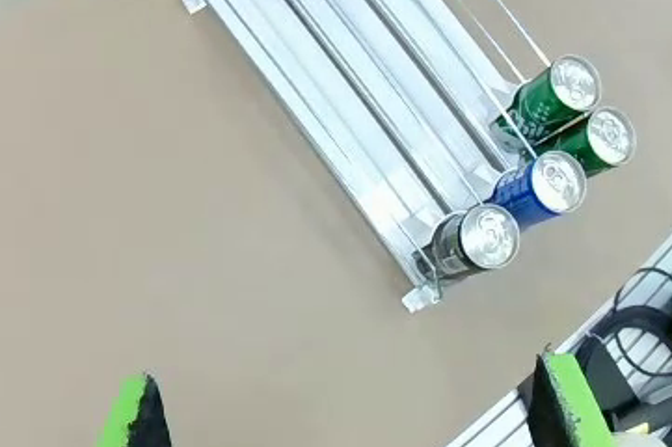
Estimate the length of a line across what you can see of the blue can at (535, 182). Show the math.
Actual span ≈ 4.7 cm
Edges: (526, 165), (552, 216)
Span in the image = √((552 - 526)² + (216 - 165)²) = 57 px
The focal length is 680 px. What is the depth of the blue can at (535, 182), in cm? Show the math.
Depth = focal length · actual span / span in the image = 680 · 4.7 / 57 = 56.1 cm
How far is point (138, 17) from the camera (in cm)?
64.1
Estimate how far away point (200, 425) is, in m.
0.575
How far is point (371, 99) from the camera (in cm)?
65.8
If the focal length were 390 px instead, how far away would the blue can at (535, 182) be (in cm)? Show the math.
Depth = focal length · actual span / span in the image = 390 · 4.7 / 57 = 32.2 cm
